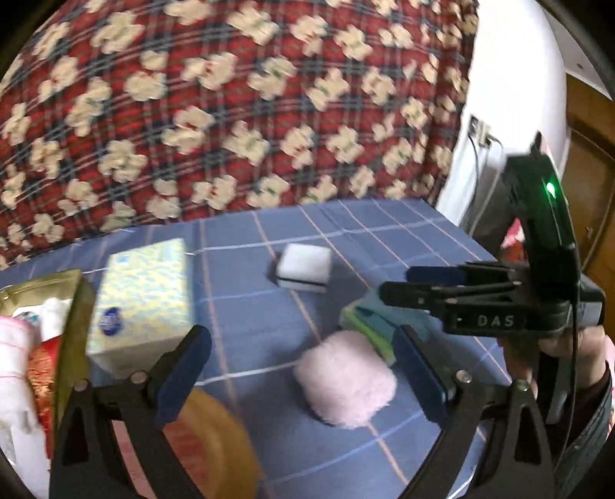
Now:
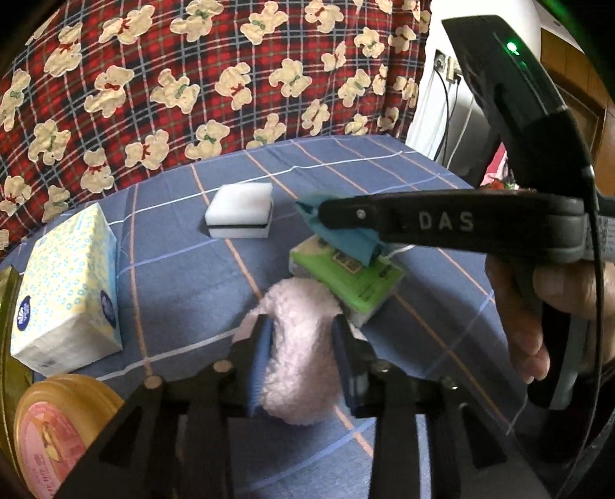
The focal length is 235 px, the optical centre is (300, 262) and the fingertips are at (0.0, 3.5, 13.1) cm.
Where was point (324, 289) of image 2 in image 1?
[366, 340]
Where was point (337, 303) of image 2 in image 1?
[375, 351]
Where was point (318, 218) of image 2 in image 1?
[377, 294]
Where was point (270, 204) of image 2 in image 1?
[330, 268]
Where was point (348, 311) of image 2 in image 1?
[382, 357]
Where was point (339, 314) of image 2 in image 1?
[376, 360]
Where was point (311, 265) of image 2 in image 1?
[359, 322]
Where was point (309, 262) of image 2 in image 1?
[358, 320]
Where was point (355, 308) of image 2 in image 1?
[387, 355]
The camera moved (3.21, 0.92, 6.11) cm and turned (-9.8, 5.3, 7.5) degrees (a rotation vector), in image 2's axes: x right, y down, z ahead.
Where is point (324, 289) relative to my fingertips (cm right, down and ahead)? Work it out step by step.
In image 1: (366, 340)
Lens distortion: too large to triangulate
Depth ≈ 13.8 cm
Right of the camera = (x - centre x) × depth / focal length = (324 - 300) × 13.8 / 235 = 1.4 cm
Down from the camera = (y - centre y) × depth / focal length = (289 - 262) × 13.8 / 235 = 1.6 cm
Offset = (right, down, depth) - fingertips = (1.4, 1.6, 13.8) - (0.0, 3.5, 13.1) = (1.4, -1.9, 0.7) cm
Would closing now pinch that exact spot? maybe
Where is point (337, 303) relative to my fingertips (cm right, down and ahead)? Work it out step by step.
In image 1: (375, 351)
Lens distortion: too large to triangulate
Depth ≈ 13.5 cm
Right of the camera = (x - centre x) × depth / focal length = (337 - 300) × 13.5 / 235 = 2.1 cm
Down from the camera = (y - centre y) × depth / focal length = (303 - 262) × 13.5 / 235 = 2.4 cm
Offset = (right, down, depth) - fingertips = (2.1, 2.4, 13.5) - (0.0, 3.5, 13.1) = (2.1, -1.1, 0.4) cm
Would closing now pinch that exact spot? maybe
